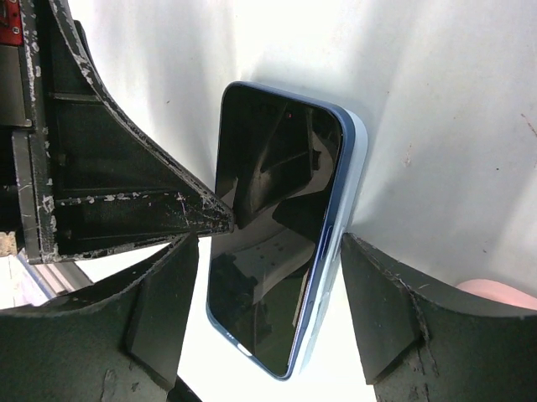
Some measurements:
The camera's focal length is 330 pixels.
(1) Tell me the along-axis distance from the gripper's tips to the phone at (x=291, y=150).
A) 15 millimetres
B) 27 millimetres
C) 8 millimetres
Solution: B) 27 millimetres
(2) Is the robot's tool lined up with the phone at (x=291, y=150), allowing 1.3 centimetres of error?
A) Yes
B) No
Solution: B) No
